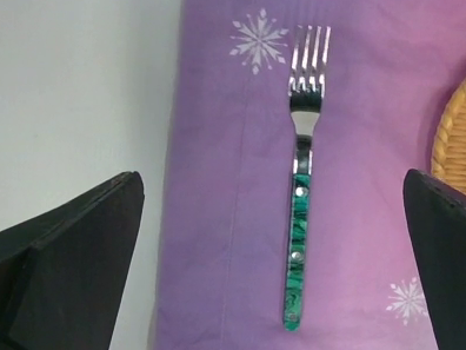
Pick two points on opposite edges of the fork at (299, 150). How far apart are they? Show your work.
True size ≈ 21.1 cm
Opposite edges: (283, 325), (312, 26)
Size in pixels = √((312 - 283)² + (325 - 26)²) = 300 px
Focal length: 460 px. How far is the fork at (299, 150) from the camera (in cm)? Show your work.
Depth = focal length · true size / size in pixels = 460 · 21.1 / 300 = 32.4 cm
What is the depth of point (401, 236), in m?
0.328
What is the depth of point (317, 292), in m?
0.328
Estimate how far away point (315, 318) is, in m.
0.329
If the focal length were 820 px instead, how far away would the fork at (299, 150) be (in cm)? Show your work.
Depth = focal length · true size / size in pixels = 820 · 21.1 / 300 = 57.7 cm
